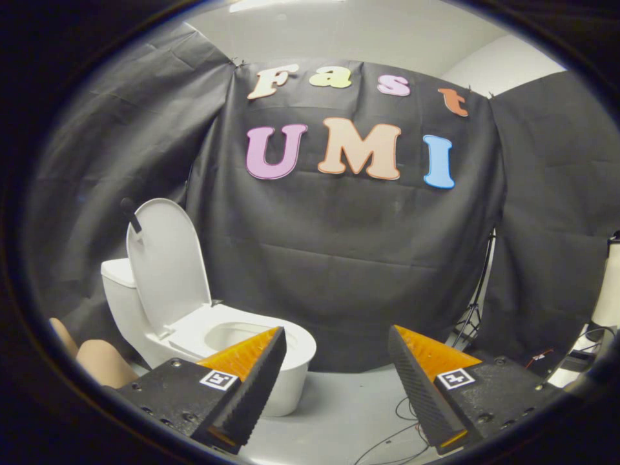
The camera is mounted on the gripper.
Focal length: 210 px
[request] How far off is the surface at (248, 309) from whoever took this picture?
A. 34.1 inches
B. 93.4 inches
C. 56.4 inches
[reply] A
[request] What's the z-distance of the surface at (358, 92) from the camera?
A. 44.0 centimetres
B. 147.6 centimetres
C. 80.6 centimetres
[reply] C
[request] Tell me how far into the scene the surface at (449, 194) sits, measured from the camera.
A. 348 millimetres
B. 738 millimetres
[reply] B
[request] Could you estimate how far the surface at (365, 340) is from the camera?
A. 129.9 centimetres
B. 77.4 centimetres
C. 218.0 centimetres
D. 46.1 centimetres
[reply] B
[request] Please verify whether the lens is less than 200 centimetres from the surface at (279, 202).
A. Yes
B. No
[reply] A
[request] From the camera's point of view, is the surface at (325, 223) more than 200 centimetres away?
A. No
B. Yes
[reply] A
